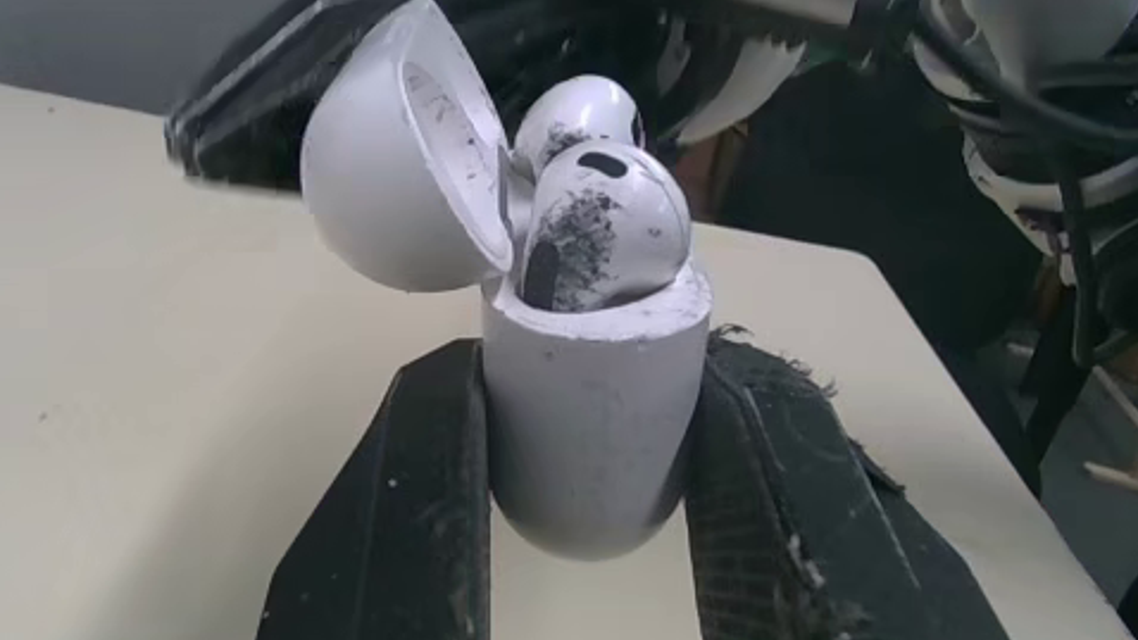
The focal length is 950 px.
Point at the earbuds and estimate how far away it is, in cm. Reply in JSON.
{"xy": [598, 227], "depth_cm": 7.8}
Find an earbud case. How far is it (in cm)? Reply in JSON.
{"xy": [589, 422], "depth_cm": 7.9}
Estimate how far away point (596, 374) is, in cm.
7.6
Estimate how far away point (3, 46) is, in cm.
78.1
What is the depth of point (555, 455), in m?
0.081
